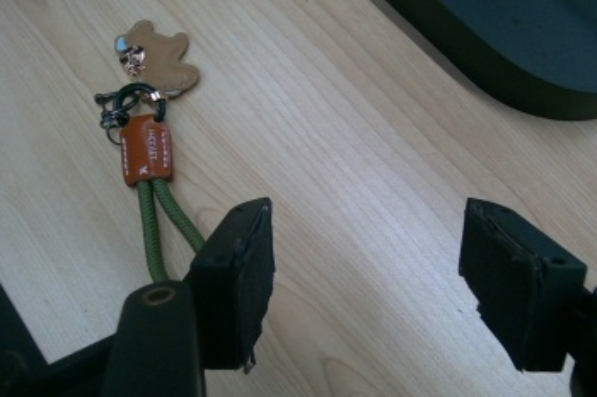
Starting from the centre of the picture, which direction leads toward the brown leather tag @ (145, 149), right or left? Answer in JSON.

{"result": "left"}

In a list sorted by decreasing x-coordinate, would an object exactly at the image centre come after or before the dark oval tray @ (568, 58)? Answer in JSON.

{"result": "after"}

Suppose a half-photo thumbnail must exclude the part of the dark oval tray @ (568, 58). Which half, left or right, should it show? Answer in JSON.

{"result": "left"}

